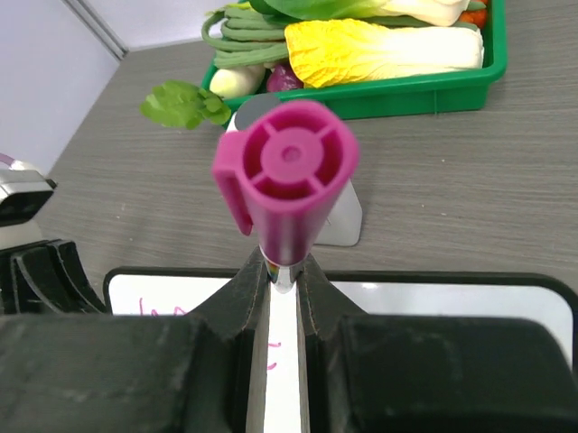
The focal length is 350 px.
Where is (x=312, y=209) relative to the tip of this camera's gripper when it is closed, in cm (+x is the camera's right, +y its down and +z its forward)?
(0.6, -1.9, -9.5)

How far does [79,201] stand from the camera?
571mm

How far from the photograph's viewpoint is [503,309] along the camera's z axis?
0.556ft

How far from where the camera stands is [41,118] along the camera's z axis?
68.2cm

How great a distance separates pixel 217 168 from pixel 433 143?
1.215 feet

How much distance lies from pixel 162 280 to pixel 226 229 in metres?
0.185

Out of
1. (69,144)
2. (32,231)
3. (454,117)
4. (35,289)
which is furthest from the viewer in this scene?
(69,144)

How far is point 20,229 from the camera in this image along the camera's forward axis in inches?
11.07

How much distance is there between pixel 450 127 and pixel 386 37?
0.387ft

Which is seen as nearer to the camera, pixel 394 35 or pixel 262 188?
pixel 262 188

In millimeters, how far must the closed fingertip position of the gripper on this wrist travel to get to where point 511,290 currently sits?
111

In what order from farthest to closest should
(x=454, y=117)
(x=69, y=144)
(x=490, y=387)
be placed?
(x=69, y=144) → (x=454, y=117) → (x=490, y=387)

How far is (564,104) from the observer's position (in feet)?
1.140

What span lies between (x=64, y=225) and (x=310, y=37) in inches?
18.47

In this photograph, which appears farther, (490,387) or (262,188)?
(262,188)

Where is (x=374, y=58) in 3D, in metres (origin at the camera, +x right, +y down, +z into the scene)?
(0.088, -0.165, 0.367)

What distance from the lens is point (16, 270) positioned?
0.828ft

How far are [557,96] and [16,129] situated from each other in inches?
32.73

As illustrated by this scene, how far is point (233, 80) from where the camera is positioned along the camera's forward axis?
455mm

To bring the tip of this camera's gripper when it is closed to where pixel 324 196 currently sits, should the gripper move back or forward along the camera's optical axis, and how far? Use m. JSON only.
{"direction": "back", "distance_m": 0.097}

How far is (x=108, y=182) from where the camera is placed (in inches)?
22.26

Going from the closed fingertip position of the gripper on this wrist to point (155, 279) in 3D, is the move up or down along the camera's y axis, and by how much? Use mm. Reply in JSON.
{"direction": "down", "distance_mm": 27}

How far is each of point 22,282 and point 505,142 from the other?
0.439 meters

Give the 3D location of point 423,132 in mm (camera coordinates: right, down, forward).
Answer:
(148, -94, 392)

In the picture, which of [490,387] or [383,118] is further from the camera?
[383,118]

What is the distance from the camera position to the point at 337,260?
35.8 centimetres

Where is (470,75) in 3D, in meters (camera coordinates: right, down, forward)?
(0.170, -0.134, 0.332)
